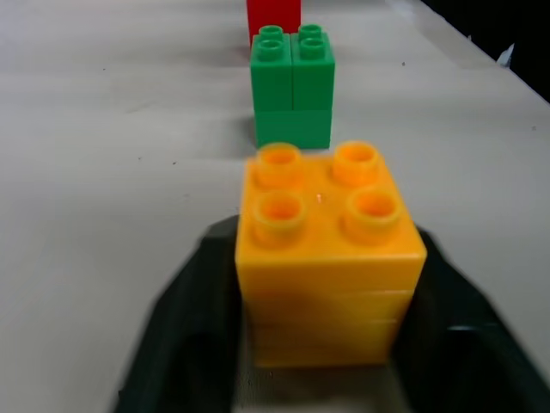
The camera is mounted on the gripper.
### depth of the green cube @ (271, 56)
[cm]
Looks like 12.0 cm.

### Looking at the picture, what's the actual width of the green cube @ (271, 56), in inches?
About 0.6 in across.

